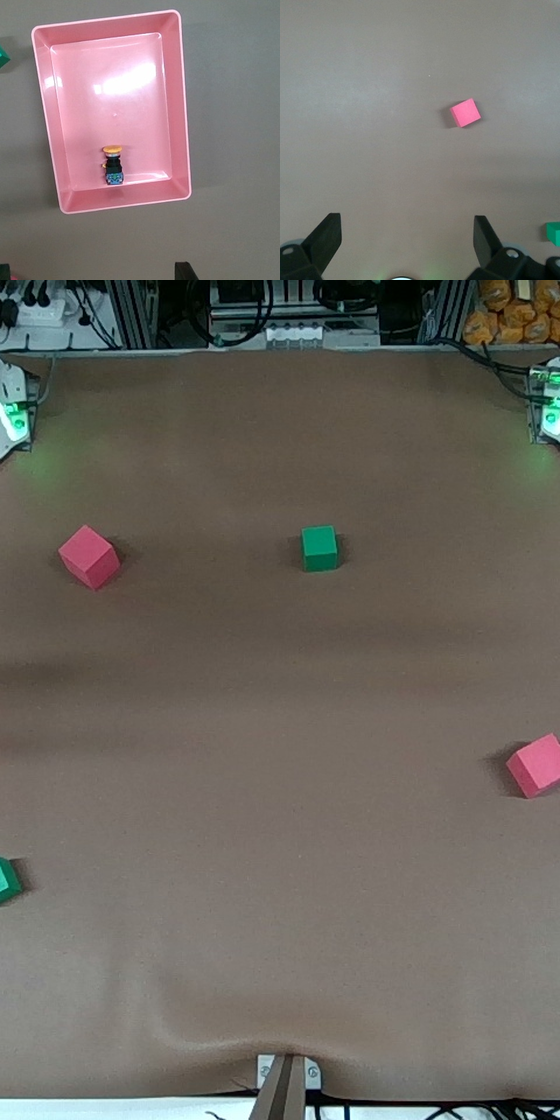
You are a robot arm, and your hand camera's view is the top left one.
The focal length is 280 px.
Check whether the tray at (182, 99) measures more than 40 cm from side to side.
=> no
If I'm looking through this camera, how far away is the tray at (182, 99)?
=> From where the picture was taken, the tray at (182, 99) is about 48.3 cm away.
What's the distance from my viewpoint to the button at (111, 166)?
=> Along the camera's viewing axis, the button at (111, 166) is 56.4 cm out.
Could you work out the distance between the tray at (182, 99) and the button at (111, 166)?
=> The tray at (182, 99) and the button at (111, 166) sit about 18.8 cm from each other.
